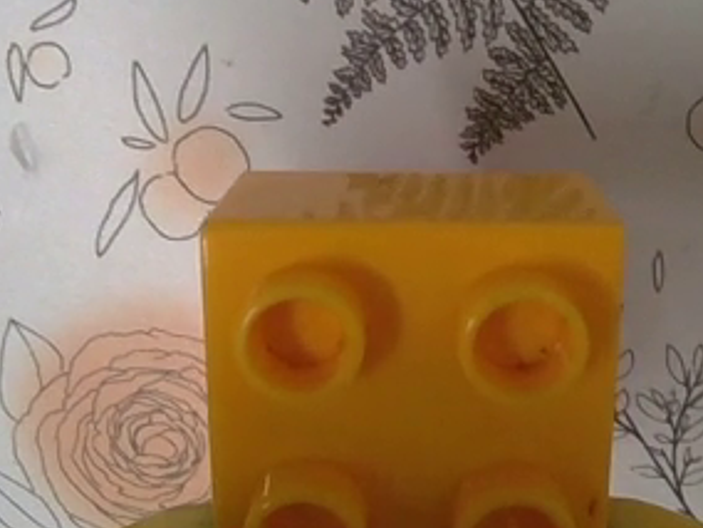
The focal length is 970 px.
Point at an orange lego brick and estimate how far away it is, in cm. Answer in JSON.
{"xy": [412, 330], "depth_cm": 7.7}
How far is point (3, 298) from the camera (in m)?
0.135
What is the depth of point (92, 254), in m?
0.133
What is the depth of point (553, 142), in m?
0.127
